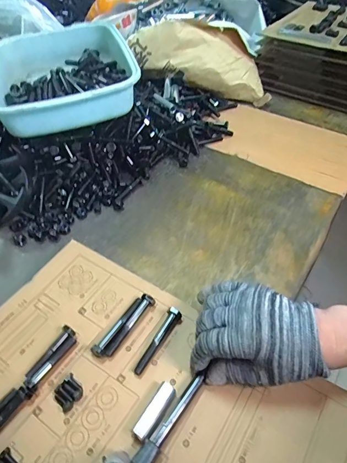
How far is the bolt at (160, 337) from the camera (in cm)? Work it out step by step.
Endpoints: (177, 309), (139, 375)
Real size ≈ 7.9 cm
Size in pixels = √((177 − 139)² + (375 − 309)²) = 76 px
Focal length ≈ 350 px
Depth = focal length × real size / size in pixels = 350 × 7.9 / 76 = 36.4 cm
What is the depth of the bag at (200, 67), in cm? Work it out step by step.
Endpoints: (129, 46), (271, 96)
Real size ≈ 31.6 cm
Size in pixels = √((271 − 129)² + (96 − 46)²) = 151 px
Depth = focal length × real size / size in pixels = 350 × 31.6 / 151 = 73.2 cm
